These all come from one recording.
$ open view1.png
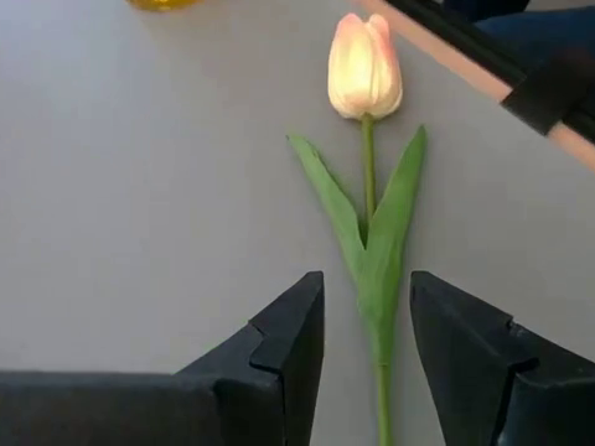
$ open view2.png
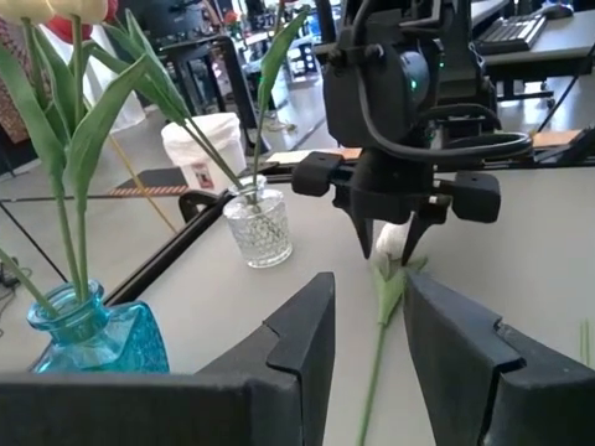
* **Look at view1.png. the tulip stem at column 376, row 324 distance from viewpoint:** 151mm.
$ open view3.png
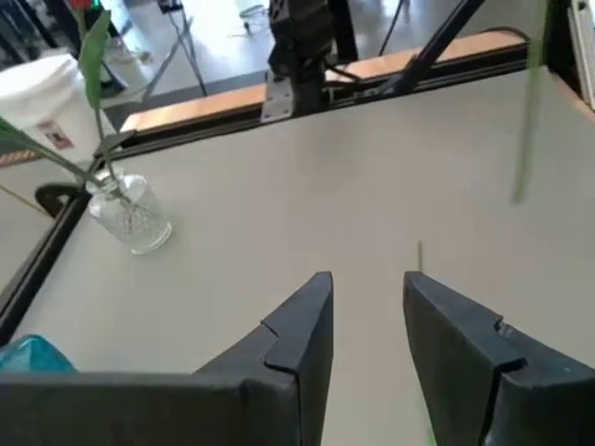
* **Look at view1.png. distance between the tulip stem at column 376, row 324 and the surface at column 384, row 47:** 118mm.
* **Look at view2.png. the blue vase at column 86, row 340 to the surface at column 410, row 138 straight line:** 261mm.
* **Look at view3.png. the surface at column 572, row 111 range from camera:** 472mm.
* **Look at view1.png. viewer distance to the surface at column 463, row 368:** 71mm.
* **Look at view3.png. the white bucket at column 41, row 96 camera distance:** 2025mm.
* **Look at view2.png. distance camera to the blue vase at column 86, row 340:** 276mm.
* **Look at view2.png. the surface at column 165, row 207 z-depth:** 3060mm.
